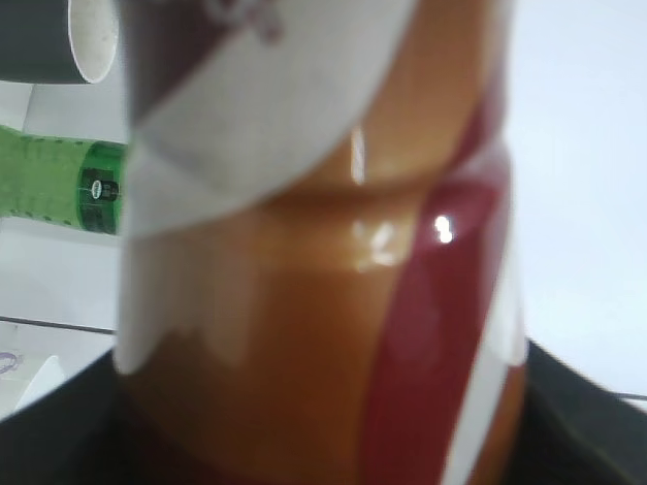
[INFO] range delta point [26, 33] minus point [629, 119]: -0.187 meters
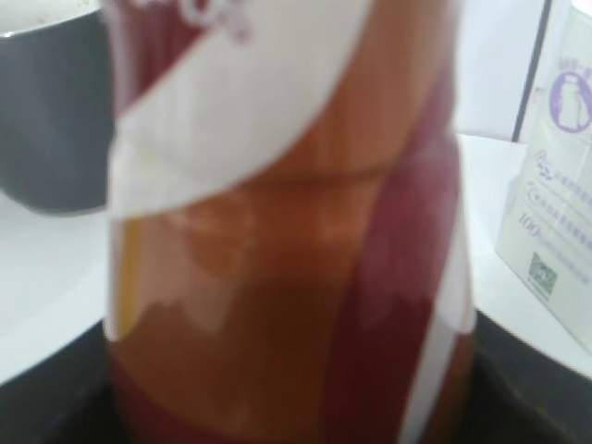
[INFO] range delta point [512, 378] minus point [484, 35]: -0.142 meters
